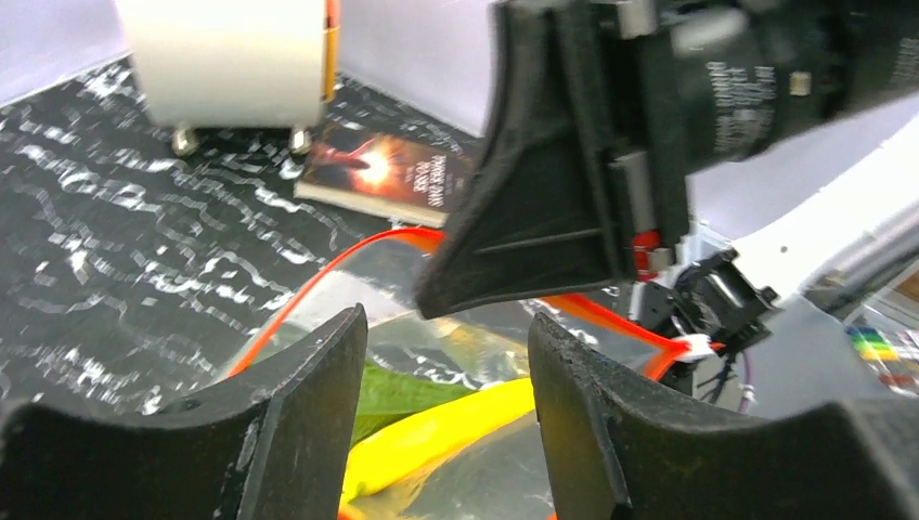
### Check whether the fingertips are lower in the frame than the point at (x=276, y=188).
yes

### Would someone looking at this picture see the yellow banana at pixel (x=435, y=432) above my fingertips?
no

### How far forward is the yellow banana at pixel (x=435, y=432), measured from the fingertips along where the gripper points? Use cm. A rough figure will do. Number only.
3

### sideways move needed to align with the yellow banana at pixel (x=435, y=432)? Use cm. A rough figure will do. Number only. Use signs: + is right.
-1

